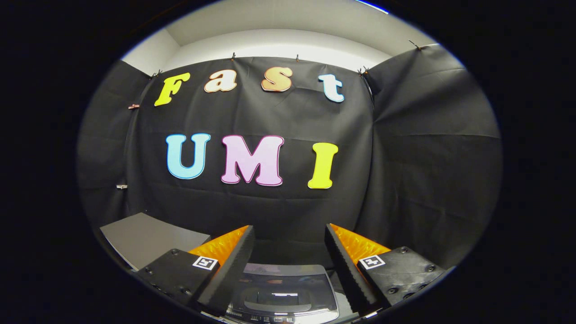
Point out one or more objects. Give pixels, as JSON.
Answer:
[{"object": "washer", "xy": [281, 292]}, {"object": "pale wall", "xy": [279, 40]}, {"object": "grey board", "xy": [148, 238]}]

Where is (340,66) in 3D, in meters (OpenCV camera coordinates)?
(0.398, -0.934, 0.850)

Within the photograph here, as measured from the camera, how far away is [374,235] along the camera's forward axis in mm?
706

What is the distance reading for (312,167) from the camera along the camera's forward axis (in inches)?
33.08

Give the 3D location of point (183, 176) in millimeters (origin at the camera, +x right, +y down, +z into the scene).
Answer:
(-662, 56, 736)

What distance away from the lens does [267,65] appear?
2.558 feet

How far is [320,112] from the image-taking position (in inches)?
33.20

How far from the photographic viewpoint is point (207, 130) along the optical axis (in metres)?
0.751

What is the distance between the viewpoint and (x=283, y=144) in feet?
2.687

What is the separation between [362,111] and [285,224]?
994 millimetres

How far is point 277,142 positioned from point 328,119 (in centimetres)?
35.6

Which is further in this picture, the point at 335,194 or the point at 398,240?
the point at 335,194

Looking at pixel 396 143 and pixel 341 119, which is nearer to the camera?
pixel 396 143

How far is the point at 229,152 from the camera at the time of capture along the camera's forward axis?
2.561ft

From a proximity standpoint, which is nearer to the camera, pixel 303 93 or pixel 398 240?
pixel 398 240

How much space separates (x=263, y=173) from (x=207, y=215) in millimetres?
474

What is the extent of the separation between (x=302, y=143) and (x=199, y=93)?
796mm

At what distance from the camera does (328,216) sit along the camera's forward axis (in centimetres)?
85.7
